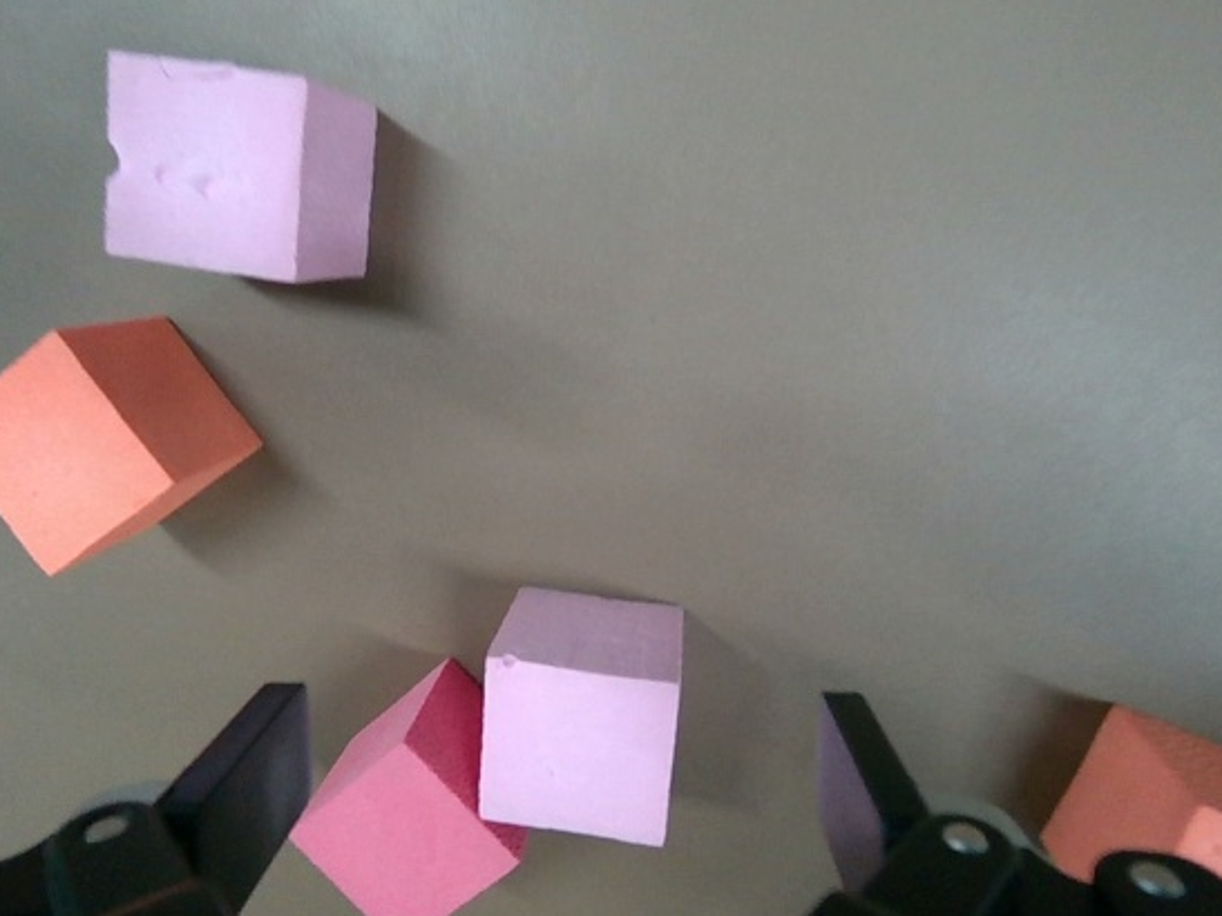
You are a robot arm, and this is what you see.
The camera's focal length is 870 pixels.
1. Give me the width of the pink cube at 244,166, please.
Approximately 7.8 centimeters.
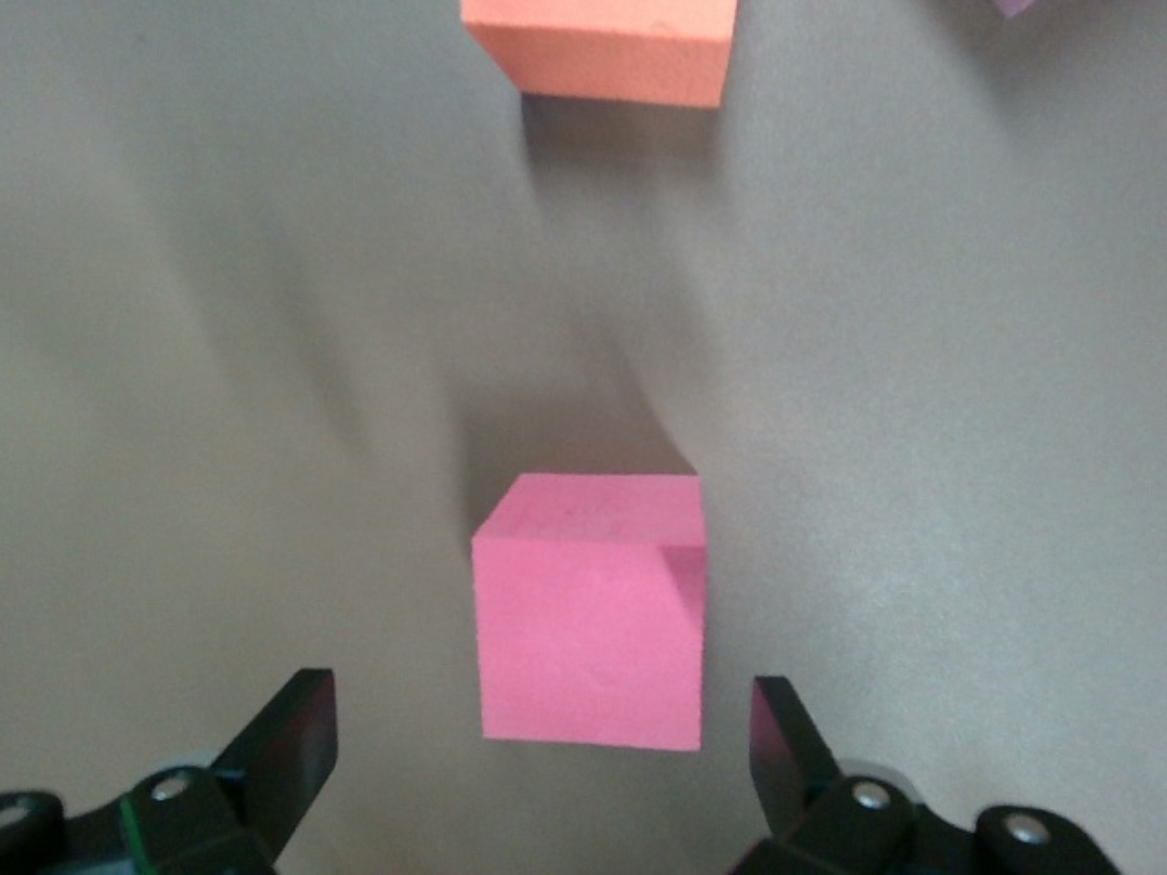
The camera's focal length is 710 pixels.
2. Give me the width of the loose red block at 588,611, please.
Approximately 5.9 centimeters.
